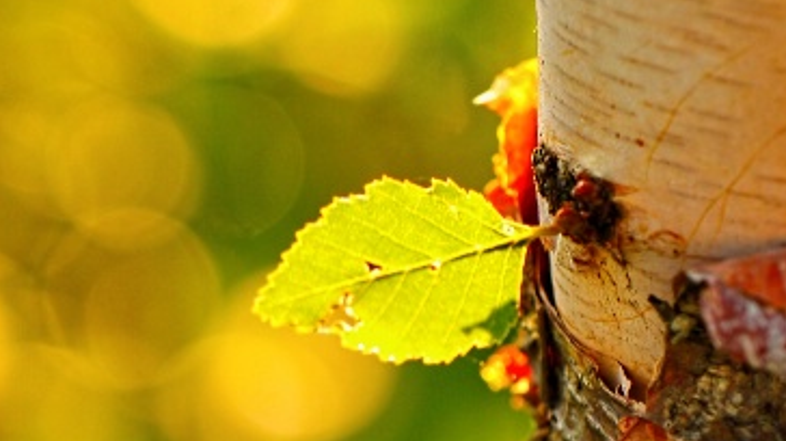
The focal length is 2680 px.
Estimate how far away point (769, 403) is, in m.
0.265
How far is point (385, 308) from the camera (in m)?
0.293
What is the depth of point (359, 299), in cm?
29.4
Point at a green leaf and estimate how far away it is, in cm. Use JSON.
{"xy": [402, 273], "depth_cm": 29.3}
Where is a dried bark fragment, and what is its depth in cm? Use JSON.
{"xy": [737, 396], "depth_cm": 26.6}
